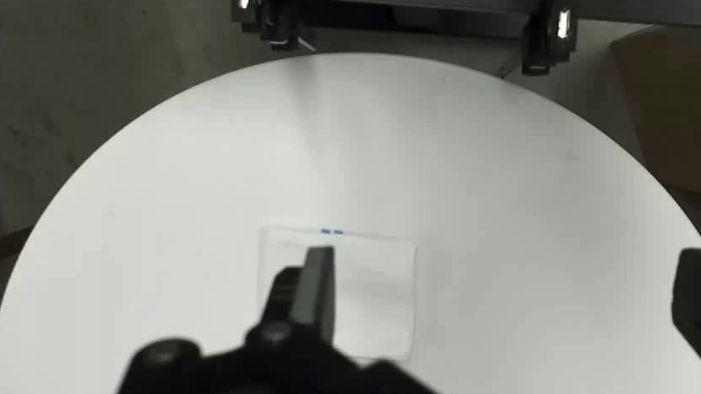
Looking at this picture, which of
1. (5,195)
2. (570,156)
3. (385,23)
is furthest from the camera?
(5,195)

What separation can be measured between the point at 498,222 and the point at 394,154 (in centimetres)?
13.4

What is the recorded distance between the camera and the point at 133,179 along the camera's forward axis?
0.702m

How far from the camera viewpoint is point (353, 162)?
2.180 feet

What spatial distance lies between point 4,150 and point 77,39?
0.311 metres

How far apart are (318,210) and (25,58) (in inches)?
41.95

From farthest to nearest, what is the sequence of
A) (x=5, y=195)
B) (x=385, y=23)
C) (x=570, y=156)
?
(x=5, y=195)
(x=385, y=23)
(x=570, y=156)

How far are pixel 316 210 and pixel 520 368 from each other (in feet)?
0.949

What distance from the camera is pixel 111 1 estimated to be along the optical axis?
4.535 ft

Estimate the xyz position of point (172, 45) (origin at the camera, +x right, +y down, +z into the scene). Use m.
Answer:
(-0.385, -0.329, 1.377)

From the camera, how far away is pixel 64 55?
4.638 ft

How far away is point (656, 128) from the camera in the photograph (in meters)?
1.213

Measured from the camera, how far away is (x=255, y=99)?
0.668 meters

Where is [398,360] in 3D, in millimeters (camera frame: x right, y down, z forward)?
(54, 185, 690)

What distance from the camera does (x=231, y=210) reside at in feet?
2.266

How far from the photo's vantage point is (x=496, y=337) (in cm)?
67.8

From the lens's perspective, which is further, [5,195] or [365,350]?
[5,195]

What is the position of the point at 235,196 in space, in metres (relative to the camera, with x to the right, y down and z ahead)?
(-0.126, 0.000, 0.687)

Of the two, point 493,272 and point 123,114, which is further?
point 123,114

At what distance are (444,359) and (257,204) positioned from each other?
273 mm

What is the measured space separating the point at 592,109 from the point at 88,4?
1.123 meters

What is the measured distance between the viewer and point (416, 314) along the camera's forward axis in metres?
0.683
